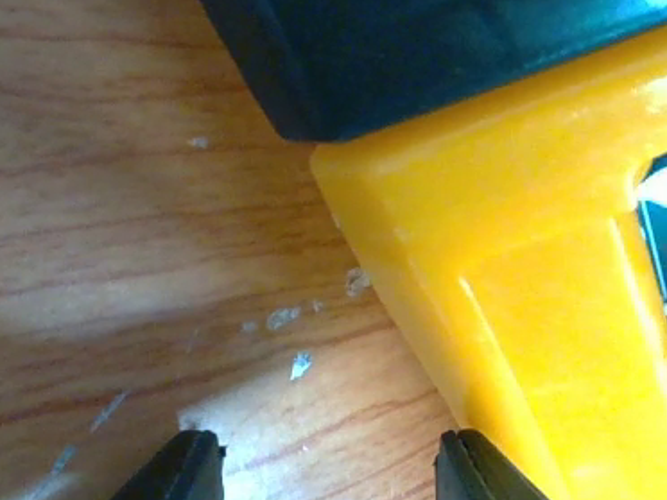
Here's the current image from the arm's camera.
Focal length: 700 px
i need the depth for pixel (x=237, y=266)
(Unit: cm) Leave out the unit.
9.7
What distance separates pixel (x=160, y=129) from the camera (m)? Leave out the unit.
0.086
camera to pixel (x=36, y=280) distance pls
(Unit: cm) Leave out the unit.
7.8
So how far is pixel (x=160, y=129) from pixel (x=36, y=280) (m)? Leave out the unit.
0.023
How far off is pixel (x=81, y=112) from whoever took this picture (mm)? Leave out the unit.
78
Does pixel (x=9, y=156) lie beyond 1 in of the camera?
yes
